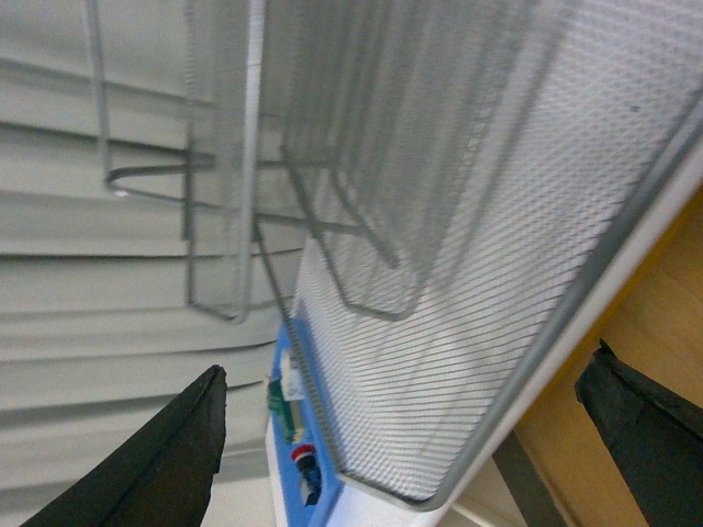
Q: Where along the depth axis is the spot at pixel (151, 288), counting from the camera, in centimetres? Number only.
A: 66.2
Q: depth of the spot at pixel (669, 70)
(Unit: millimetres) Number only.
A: 187
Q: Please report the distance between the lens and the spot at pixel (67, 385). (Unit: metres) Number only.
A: 0.742
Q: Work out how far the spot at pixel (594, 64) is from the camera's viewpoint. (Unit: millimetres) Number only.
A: 222
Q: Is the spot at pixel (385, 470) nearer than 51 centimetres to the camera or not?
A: yes
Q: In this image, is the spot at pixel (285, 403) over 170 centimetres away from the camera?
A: no
